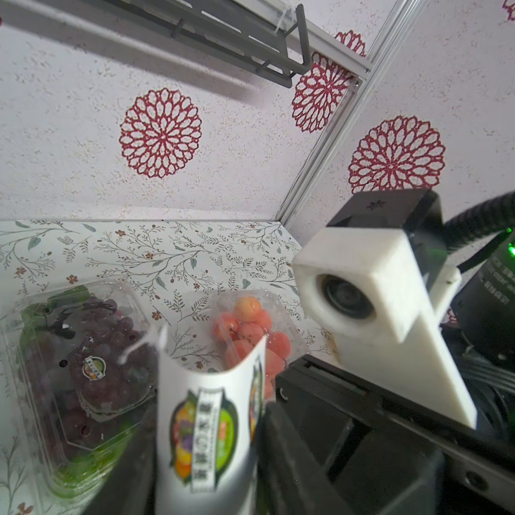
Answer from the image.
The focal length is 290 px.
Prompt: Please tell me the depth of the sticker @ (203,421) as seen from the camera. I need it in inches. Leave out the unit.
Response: 2.6

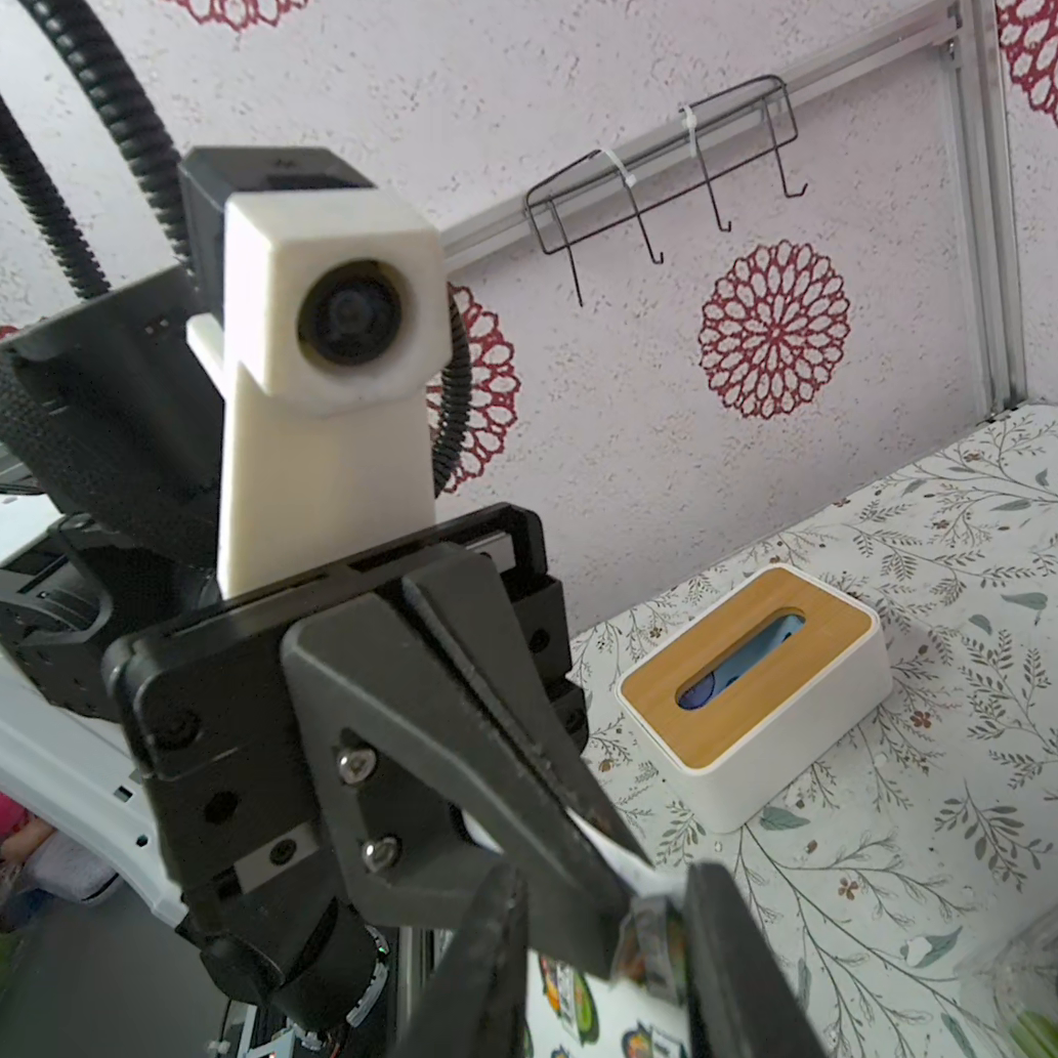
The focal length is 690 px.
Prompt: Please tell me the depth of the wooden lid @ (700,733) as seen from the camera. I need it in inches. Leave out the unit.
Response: 18.6

